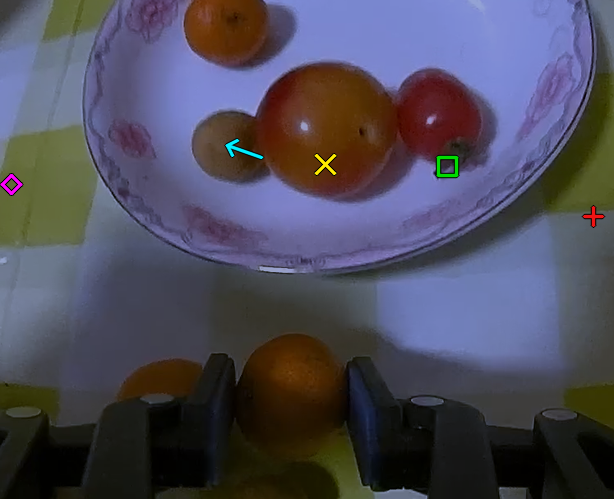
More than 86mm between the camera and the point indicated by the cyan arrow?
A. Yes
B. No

A

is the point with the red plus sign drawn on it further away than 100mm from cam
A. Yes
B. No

A

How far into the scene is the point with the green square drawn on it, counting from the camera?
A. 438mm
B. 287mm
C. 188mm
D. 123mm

C

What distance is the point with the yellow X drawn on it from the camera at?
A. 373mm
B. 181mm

B

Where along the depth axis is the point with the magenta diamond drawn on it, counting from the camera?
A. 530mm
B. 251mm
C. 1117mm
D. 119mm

B

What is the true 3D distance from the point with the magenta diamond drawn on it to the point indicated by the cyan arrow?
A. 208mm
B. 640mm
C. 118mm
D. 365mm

C

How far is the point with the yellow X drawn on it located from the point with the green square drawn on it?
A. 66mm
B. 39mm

B

